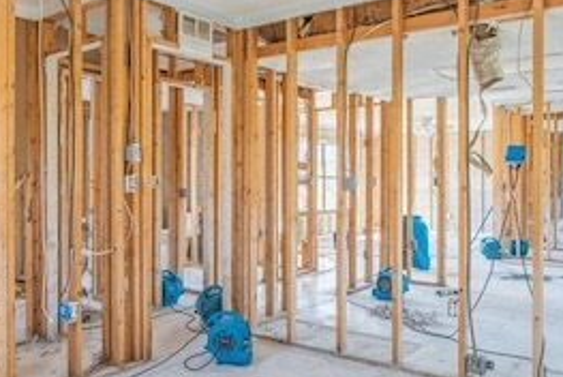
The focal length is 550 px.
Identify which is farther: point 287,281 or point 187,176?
point 187,176

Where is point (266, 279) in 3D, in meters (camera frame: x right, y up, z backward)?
(-0.17, -0.88, -5.33)

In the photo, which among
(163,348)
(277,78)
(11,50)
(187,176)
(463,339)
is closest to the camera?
(11,50)

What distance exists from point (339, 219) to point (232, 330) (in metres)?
1.38

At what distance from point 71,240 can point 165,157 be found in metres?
3.78

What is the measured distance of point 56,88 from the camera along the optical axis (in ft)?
14.5

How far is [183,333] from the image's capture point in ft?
16.7

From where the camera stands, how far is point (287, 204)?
5.21 meters

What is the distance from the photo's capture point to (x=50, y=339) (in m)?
4.67

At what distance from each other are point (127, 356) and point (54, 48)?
8.54 ft

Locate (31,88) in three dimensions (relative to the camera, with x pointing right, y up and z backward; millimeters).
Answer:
(-2233, 879, -4720)

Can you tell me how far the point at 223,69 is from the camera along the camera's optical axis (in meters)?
5.07

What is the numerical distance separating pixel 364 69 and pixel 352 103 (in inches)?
46.7

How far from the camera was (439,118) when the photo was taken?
305 inches

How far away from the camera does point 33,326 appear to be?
15.5 ft

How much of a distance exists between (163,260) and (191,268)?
0.52 m

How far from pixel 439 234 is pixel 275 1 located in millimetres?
3215

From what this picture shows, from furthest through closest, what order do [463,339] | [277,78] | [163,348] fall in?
[277,78] > [163,348] > [463,339]

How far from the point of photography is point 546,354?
15.4 feet

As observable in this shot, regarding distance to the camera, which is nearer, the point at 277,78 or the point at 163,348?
the point at 163,348

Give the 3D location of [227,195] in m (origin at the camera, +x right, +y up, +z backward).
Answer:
(-0.52, -0.07, -5.08)

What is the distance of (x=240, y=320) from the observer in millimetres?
4243

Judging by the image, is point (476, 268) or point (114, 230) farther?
point (476, 268)
